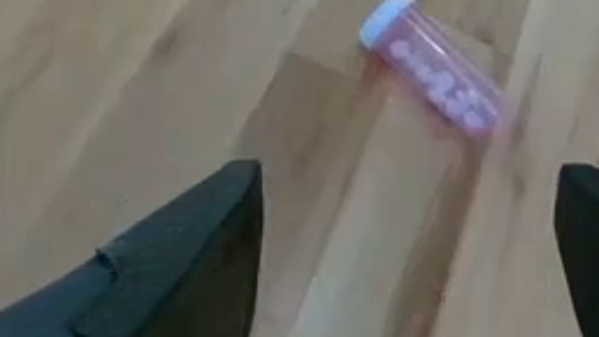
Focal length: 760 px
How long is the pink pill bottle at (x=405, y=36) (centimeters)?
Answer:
6.6cm
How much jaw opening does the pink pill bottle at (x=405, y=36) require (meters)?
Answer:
0.024m
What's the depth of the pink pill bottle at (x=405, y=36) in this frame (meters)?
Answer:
0.300m
